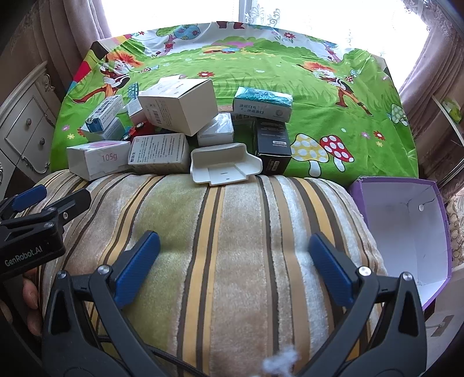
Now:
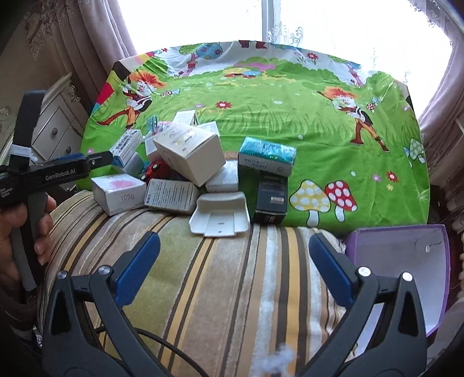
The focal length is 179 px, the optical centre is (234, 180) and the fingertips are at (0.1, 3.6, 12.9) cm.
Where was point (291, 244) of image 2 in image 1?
[307, 188]
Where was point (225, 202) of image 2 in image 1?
[223, 152]
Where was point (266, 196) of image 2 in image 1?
[267, 140]
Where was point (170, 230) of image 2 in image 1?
[163, 187]
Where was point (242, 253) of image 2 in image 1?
[258, 198]
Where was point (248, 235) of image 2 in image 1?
[258, 181]
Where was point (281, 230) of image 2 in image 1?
[290, 178]
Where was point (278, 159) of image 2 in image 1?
[276, 103]
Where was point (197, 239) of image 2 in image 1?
[200, 191]
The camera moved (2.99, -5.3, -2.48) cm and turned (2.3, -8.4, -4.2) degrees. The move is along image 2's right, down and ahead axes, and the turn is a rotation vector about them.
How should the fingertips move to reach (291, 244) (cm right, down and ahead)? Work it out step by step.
Match in image 1: (307, 188)
Lens distortion: small
Corrected for the turn = (307, 188) rotated by (-2.3, 8.4, 4.2) degrees = (339, 203)
Disparity in x = 339 − 291 = 48 px
Pixels from centre = 339 − 234 = 105 px
Depth = (focal length × move right − pixels from centre × move ahead) ÷ disparity = (179 × 2.99 − 105 × (-2.48)) ÷ 48 = (535.21 − (-260.4)) ÷ 48 = 795.61 ÷ 48 = 16.6 cm
Right of the camera ≈ 5.8 cm
Down from the camera ≈ 6.5 cm
From the fingertips = (right, down, depth) − fingertips = (5.8, 6.5, 16.6) − (0.1, 3.6, 12.9) = (5.7, 2.9, 3.7) cm
Would closing now pinch that exact spot? no
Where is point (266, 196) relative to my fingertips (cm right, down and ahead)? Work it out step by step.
Match in image 1: (267, 140)
Lens distortion: small
Corrected for the turn = (267, 140) rotated by (-2.3, 8.4, 4.2) degrees = (297, 150)
Disparity in y = 150 − 196 = -46 px
Pixels from centre = 150 − 180 = -30 px
Depth = (focal length × move down − pixels from centre × move ahead) ÷ disparity = (179 × (-5.3) − (-30) × (-2.48)) ÷ (-46) = (-948.7 − 74.4) ÷ (-46) = -1023.1 ÷ (-46) = 22.2 cm
Right of the camera = (x − centre x) × depth ÷ focal length = (266 − 234) × 22.2 ÷ 179 = 4.0 cm
Down from the camera = (y − centre y) × depth ÷ focal length = (196 − 180) × 22.2 ÷ 179 = 2.0 cm
From the fingertips = (right, down, depth) − fingertips = (4.0, 2.0, 22.2) − (0.1, 3.6, 12.9) = (3.9, -1.6, 9.3) cm
Would closing now pinch that exact spot? no
